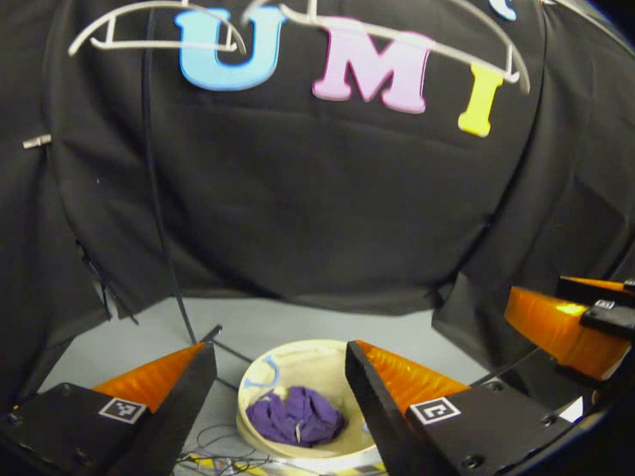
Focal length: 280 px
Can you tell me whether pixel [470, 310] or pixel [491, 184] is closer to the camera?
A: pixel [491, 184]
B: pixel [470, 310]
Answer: A
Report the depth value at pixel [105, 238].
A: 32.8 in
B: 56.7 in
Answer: A
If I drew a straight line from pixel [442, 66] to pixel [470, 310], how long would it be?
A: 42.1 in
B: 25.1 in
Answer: A
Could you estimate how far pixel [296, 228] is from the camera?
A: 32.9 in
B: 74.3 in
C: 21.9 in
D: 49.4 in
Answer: A
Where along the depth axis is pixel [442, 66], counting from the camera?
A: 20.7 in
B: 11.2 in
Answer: A
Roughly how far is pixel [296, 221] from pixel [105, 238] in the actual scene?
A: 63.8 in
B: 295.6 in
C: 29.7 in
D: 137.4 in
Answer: C
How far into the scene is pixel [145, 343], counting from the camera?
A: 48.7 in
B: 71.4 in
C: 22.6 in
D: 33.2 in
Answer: D
